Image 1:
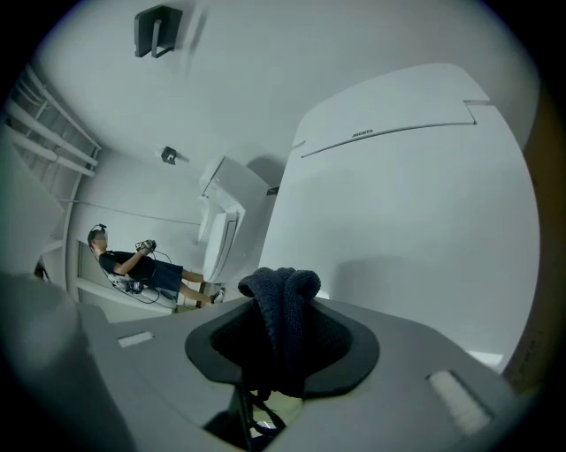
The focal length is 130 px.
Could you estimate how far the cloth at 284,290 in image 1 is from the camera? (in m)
0.089 metres

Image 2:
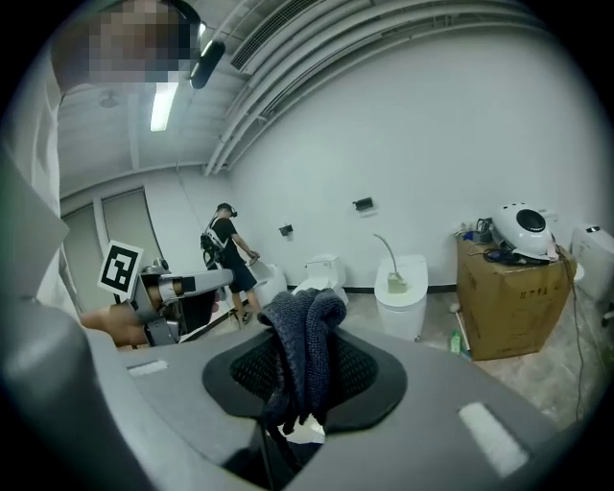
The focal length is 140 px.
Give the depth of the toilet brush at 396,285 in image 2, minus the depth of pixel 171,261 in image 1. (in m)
-1.088 metres

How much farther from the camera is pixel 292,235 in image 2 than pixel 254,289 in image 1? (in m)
2.053 metres

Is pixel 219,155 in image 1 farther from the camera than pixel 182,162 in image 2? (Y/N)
N

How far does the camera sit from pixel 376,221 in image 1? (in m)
0.131 metres

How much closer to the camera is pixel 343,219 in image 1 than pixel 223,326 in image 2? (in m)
1.800 metres

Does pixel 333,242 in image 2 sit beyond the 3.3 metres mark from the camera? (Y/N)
N

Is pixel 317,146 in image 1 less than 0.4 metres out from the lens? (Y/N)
Y

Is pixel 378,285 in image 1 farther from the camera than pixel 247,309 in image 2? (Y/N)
N

